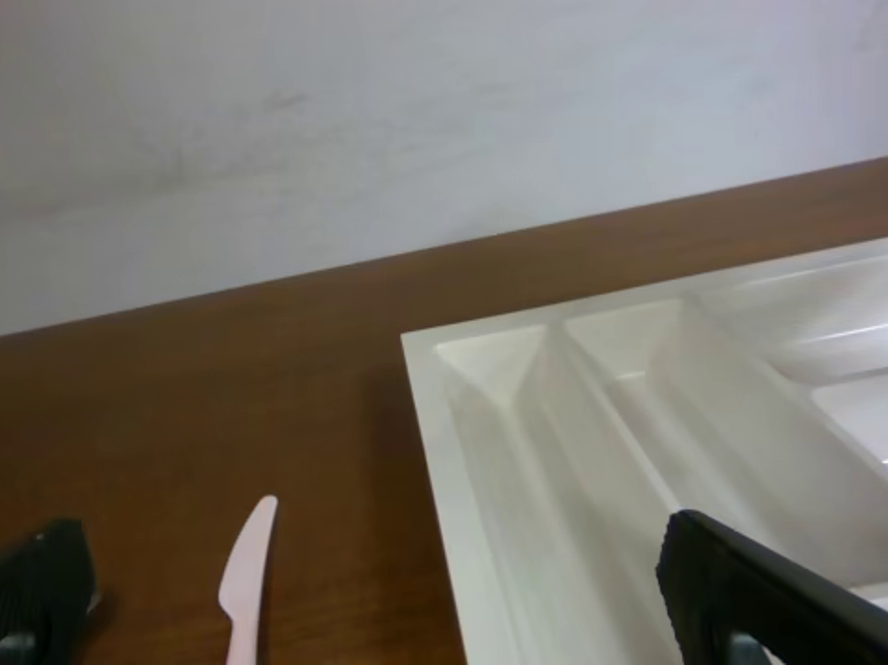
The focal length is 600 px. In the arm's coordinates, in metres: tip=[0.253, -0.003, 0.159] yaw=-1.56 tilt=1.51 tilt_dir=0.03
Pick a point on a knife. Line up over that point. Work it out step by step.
Knife: at (240, 593)
Spot straight below the gripper: below the picture
Error right in the picture ≈ -0.102 m
Error up in the picture ≈ 0.129 m
Picture right, in the arm's axes = (cos(yaw), sin(yaw)) = (cos(-1.56), sin(-1.56)) = (0.011, -1.000)
Picture up, in the arm's axes = (-sin(yaw), cos(yaw)) = (1.000, 0.011)
Move = error right * picture right + error up * picture up = -0.102 * (0.011, -1.000) + 0.129 * (1.000, 0.011) = (0.128, 0.103) m
Goal = tip + move = (0.253, -0.003) + (0.128, 0.103) = (0.381, 0.100) m
Length of the move = sqrt(0.128^2 + 0.103^2) = 0.164 m
Lined up to begin with (within 0.02 m)? 0.164 >= 0.02, so no
